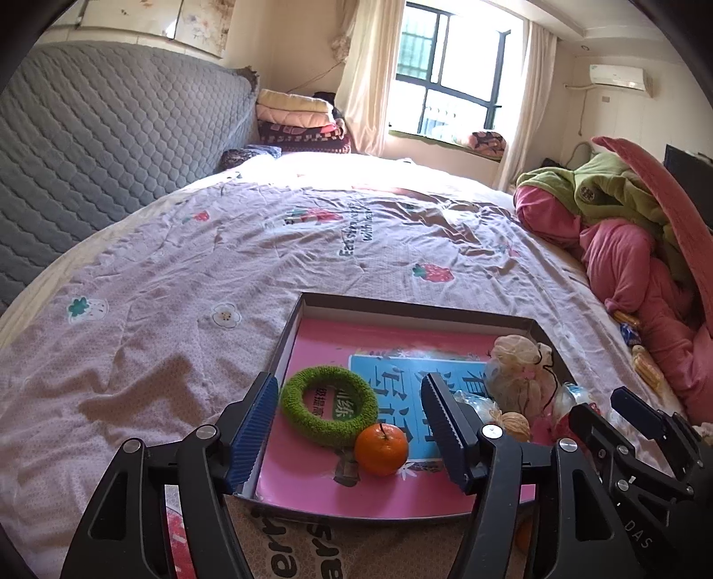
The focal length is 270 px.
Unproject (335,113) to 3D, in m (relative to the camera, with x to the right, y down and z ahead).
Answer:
(-0.120, -1.398, 1.650)

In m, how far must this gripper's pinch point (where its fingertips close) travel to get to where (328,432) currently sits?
0.074

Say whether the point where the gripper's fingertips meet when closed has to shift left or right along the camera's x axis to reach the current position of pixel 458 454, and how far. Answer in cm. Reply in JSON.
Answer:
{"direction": "right", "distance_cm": 3.4}

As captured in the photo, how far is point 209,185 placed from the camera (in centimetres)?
65.1

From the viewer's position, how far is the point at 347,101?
1.956 m

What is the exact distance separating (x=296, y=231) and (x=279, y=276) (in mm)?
145

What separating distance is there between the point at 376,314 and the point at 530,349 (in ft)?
0.561

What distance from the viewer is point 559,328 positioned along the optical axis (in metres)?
0.338

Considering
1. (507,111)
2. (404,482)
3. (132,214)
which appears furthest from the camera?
(507,111)

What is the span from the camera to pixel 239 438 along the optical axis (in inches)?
2.88

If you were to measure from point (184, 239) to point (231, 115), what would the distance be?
105.8 cm

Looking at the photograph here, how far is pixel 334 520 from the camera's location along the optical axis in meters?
0.126

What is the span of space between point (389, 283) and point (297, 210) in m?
0.287

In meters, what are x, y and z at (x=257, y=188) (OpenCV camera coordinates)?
(-0.251, -0.311, 0.652)

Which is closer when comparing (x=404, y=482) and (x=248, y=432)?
(x=248, y=432)

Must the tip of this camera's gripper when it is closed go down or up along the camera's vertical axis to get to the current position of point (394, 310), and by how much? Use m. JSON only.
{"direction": "up", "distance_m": 0.029}

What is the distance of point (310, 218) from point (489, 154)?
2.761 metres

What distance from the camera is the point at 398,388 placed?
0.240m

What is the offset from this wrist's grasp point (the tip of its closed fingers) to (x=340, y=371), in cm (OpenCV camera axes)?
(-0.9, 2.0, 9.6)

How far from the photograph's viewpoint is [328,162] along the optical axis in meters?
1.094

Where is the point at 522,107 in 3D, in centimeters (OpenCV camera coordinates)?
(174.0, -203.0, 184.7)

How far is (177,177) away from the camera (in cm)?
72.7

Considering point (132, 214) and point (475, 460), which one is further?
point (132, 214)

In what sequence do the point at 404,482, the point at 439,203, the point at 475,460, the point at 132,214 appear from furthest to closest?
the point at 439,203 → the point at 132,214 → the point at 404,482 → the point at 475,460

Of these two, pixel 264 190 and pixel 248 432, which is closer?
pixel 248 432

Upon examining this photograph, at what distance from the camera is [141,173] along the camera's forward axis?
548mm

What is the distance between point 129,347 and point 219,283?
144 millimetres
